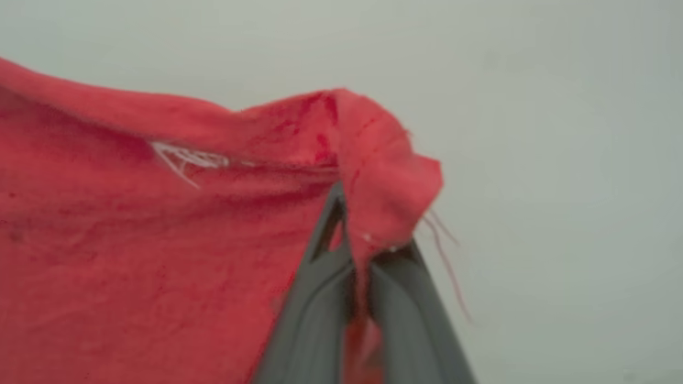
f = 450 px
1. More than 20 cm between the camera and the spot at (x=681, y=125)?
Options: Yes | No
Yes
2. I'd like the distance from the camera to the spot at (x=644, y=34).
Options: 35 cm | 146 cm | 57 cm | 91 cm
35 cm
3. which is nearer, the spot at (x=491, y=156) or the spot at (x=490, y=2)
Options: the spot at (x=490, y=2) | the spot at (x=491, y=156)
the spot at (x=490, y=2)
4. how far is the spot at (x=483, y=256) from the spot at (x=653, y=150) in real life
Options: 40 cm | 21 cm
21 cm
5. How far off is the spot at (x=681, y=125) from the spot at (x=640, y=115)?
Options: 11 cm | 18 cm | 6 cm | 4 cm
4 cm
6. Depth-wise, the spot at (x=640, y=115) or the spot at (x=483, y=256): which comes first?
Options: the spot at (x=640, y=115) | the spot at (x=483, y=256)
the spot at (x=640, y=115)
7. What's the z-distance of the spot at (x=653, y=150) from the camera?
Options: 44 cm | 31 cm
44 cm
